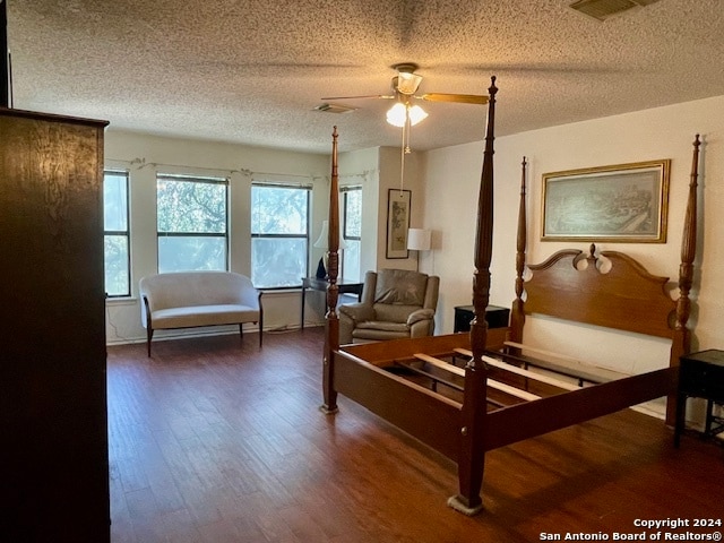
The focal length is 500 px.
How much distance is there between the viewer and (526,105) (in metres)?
3.76

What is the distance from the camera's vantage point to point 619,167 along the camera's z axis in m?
3.99

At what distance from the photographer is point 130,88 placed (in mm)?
3553

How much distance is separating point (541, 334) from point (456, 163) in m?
2.17

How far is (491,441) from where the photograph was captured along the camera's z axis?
251cm

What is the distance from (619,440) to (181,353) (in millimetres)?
4226

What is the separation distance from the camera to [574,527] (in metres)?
2.36

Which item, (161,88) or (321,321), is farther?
(321,321)

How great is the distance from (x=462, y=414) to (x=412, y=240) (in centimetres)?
348

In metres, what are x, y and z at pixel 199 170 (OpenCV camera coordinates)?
(-1.95, -1.22, 5.96)

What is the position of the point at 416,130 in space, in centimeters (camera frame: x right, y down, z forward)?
(53, -137, 482)

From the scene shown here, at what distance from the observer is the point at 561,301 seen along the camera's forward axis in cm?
432

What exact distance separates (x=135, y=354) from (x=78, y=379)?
400cm

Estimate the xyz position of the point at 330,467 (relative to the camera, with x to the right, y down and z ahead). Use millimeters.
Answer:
(-181, 1145, 2893)

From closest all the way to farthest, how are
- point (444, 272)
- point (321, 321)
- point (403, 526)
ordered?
point (403, 526) → point (444, 272) → point (321, 321)

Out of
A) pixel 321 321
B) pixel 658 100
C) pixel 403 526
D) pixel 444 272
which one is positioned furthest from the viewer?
pixel 321 321

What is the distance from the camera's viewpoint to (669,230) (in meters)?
3.71

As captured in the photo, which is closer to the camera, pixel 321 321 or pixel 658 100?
pixel 658 100

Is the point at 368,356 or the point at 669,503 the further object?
the point at 368,356

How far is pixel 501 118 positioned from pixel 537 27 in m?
1.92

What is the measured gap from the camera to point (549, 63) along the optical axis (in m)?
2.80

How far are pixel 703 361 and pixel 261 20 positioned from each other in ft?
10.6

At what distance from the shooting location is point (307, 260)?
689cm
